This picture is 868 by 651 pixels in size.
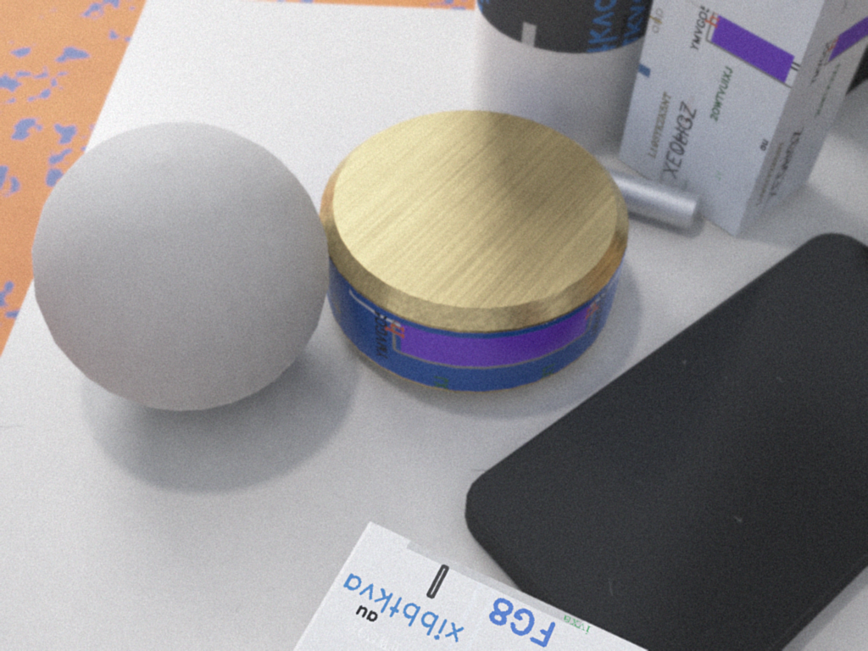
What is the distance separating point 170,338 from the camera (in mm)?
210

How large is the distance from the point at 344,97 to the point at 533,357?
5.58 inches

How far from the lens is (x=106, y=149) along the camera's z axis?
0.721 ft

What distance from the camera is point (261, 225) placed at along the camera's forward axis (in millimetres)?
215

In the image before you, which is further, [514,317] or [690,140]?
[690,140]

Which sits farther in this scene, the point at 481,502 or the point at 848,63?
the point at 848,63

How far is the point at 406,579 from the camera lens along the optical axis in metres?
0.170

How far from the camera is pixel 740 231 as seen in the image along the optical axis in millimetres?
302

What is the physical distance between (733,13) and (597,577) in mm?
154

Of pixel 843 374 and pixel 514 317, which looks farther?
pixel 843 374

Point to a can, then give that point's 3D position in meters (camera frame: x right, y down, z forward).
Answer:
(472, 250), at (0.010, -0.019, 0.248)

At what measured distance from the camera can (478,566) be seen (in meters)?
0.231

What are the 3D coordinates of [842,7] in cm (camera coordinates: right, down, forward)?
(10.6, -8.2, 24.8)

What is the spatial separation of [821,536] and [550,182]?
0.114 metres

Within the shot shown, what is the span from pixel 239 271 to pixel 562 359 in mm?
93

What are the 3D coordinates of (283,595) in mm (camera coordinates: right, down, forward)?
(-35, 63, 225)

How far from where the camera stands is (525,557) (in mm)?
224

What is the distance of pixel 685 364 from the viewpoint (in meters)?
0.260
